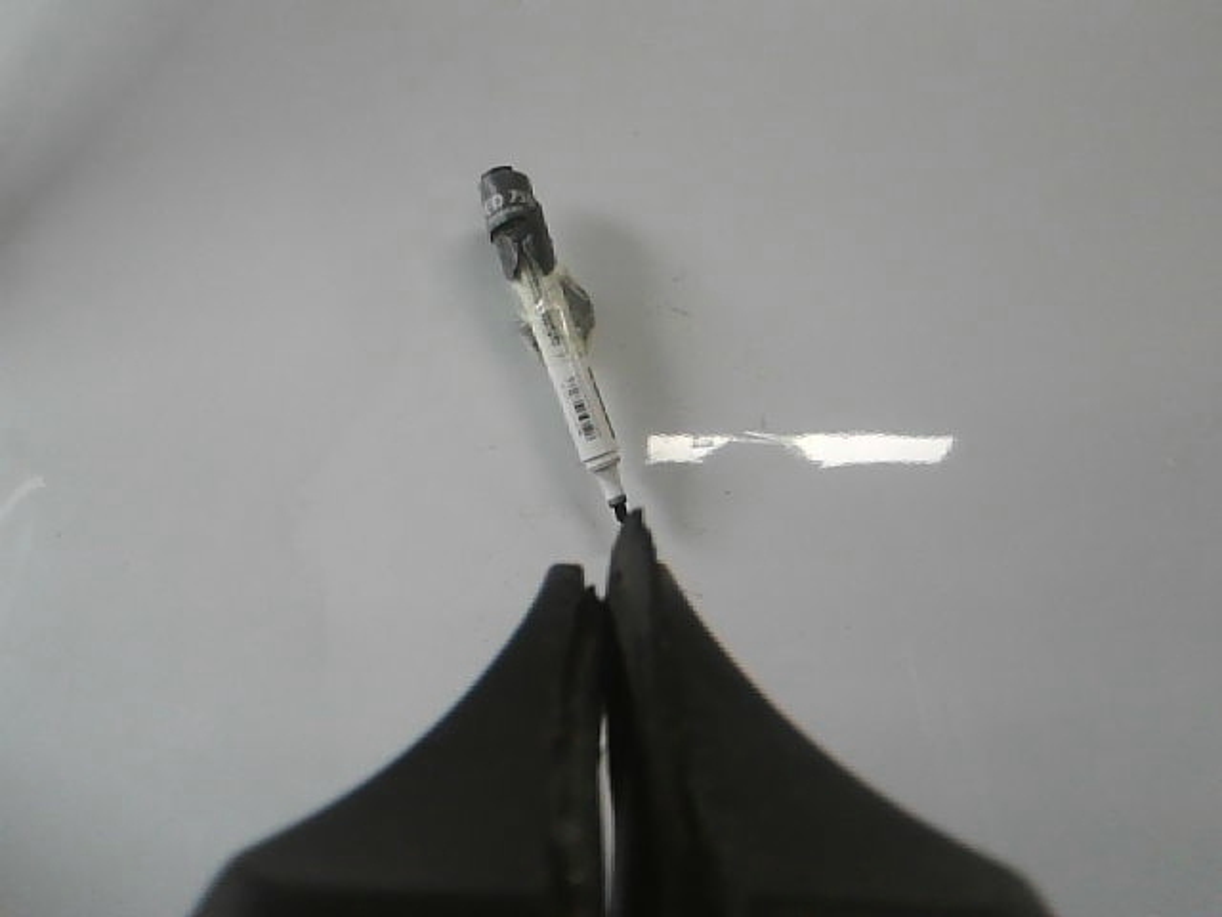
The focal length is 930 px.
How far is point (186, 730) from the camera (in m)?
0.34
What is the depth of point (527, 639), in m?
0.10
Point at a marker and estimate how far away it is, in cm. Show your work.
Location: (554, 306)
Edge pixels: (495, 168), (619, 461)
Apparent span = sqrt((619 - 495)**2 + (461 - 168)**2) = 318 px
Real span ~ 11.6 cm
Distance = focal length * real span / apparent span = 930 * 11.6 / 318 = 33.9 cm
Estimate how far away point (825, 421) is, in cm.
36.1
